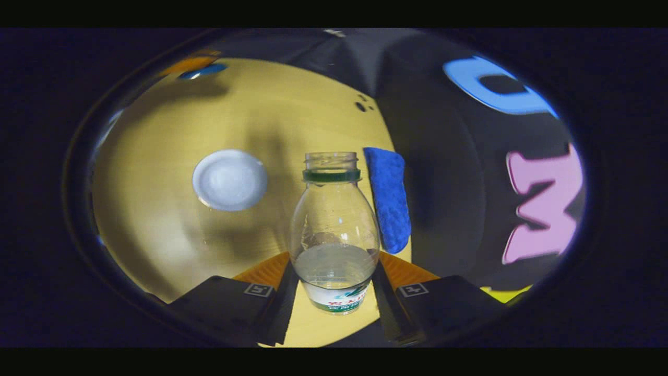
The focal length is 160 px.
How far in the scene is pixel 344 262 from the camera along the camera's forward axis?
9.4cm

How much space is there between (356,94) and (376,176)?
0.328 m

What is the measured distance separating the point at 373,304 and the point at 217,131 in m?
0.590

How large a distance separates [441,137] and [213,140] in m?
0.522

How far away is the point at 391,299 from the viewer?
0.225 ft

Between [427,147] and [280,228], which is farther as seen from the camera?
[427,147]

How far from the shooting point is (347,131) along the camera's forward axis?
34.3 cm

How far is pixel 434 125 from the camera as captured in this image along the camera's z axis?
1.071 feet

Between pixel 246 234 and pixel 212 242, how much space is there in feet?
0.194

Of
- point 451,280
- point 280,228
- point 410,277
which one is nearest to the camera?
point 451,280

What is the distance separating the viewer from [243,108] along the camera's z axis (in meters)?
0.201

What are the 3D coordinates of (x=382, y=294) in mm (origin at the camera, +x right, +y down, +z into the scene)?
(32, 70, 82)

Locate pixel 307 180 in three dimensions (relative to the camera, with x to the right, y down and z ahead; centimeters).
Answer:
(-1.7, -1.4, 9.6)

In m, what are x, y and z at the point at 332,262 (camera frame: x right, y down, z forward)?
(-0.001, 0.045, 0.094)

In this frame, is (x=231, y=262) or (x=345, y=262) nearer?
(x=345, y=262)

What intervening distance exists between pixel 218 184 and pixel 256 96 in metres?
0.221

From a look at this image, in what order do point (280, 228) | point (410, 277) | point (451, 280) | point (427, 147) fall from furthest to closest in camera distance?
point (427, 147)
point (280, 228)
point (410, 277)
point (451, 280)

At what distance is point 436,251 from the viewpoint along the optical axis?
0.389 metres

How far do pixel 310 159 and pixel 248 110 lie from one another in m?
0.243

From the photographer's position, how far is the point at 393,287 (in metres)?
0.077

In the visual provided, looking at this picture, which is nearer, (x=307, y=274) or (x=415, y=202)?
(x=307, y=274)

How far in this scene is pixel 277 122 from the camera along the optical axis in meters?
0.241

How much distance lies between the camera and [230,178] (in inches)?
7.23
